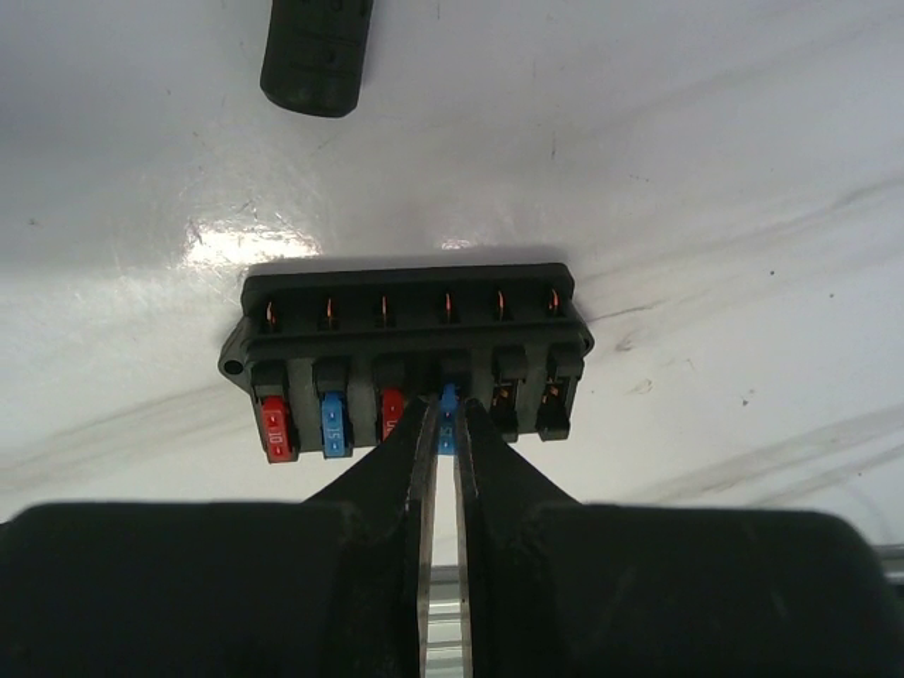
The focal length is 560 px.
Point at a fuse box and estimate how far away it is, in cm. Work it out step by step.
Position in the image: (410, 318)
Endpoints: (218, 367), (592, 335)
Span in pixels = √((592 − 218)² + (367 − 335)²) = 375 px
Physical span ≈ 10.9 cm
Distance from the camera = focal length × physical span ÷ span in pixels = 560 × 10.9 ÷ 375 = 16.3 cm
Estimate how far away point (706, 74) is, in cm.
14.0
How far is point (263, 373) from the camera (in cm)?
13.9
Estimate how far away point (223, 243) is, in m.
0.148
